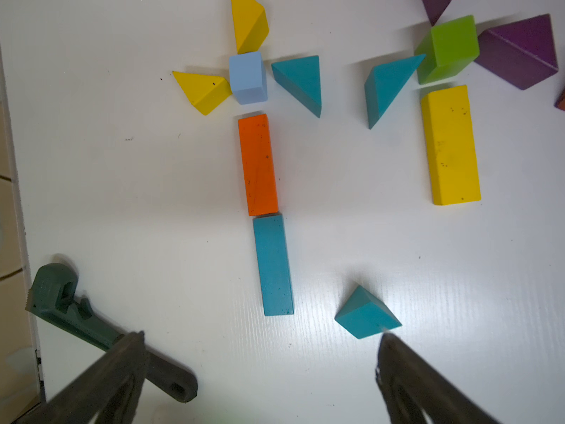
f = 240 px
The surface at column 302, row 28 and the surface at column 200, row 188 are 0.179 meters apart.
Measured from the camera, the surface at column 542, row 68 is 0.192 meters away.
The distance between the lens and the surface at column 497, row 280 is 0.222 meters.
